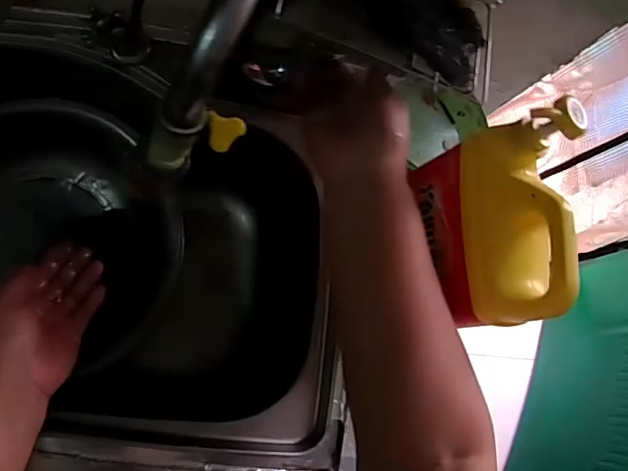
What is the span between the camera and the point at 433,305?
1.086ft

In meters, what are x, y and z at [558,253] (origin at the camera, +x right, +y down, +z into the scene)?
(0.171, 0.009, 0.336)

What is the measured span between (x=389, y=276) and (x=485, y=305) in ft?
0.308

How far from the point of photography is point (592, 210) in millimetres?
1543

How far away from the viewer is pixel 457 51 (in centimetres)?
37.8

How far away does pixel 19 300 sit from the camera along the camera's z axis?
0.348m

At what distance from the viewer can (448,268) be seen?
15.99 inches

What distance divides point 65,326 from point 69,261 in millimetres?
59

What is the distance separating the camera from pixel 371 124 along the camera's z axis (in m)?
0.356

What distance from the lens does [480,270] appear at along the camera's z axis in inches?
14.71

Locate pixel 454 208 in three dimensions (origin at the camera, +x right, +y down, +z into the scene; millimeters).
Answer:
(112, -21, 409)

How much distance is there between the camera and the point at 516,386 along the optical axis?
1.499 meters

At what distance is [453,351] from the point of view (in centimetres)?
31.9

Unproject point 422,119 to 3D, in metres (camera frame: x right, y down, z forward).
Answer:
(0.129, -0.129, 0.589)
